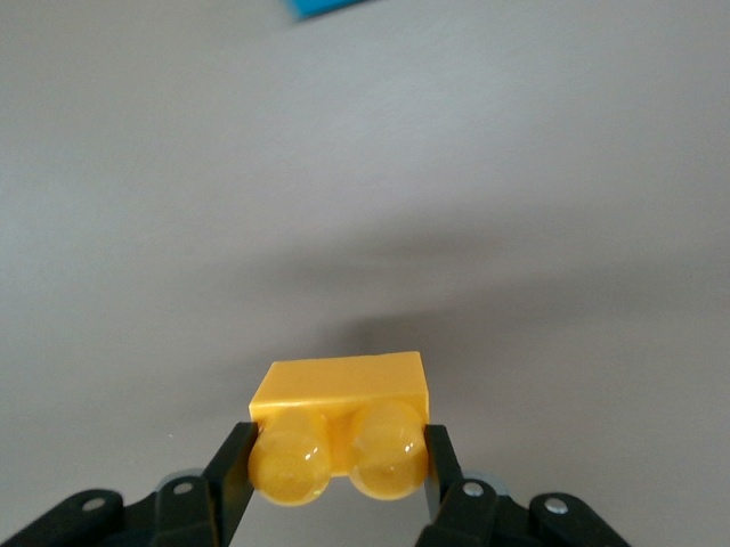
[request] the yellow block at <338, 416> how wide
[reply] About 0.06 meters
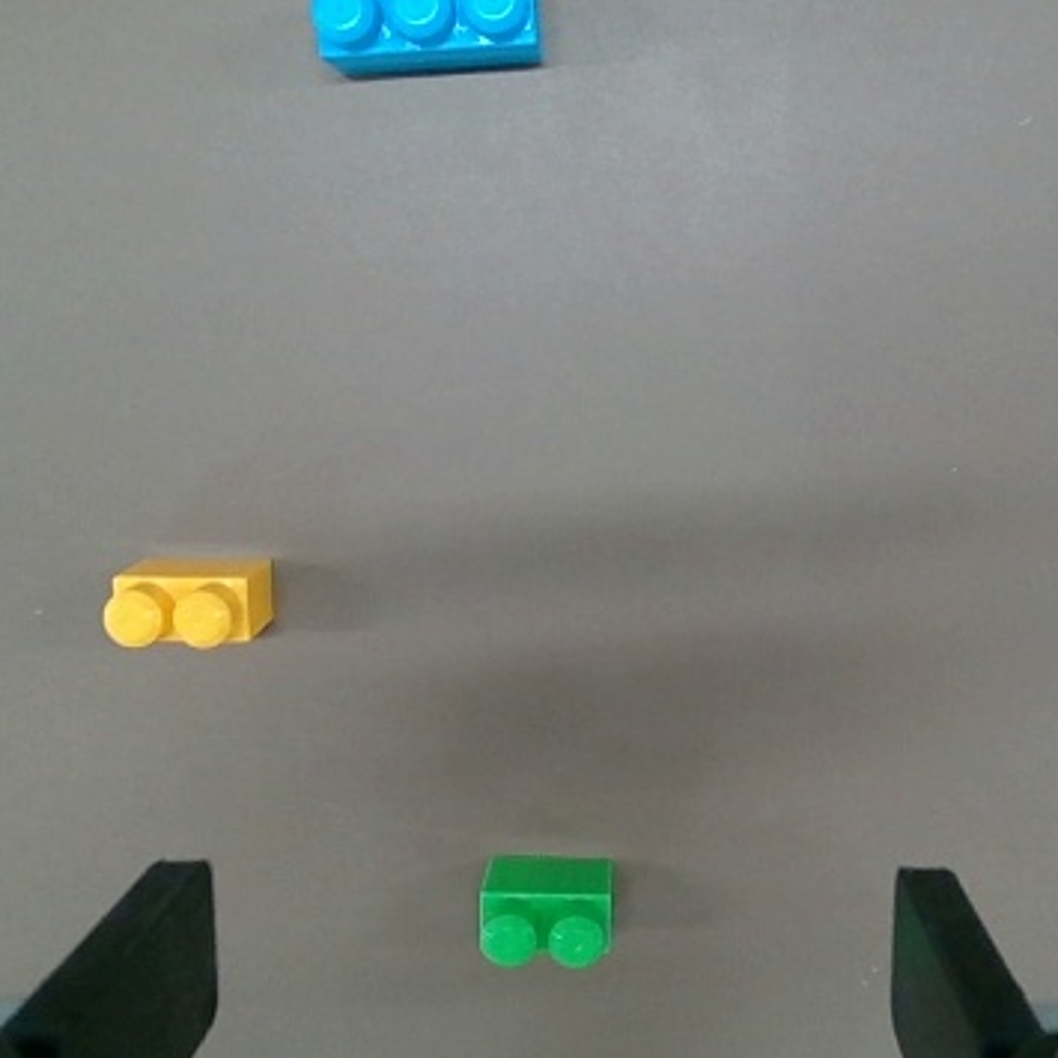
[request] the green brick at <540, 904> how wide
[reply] About 0.06 meters
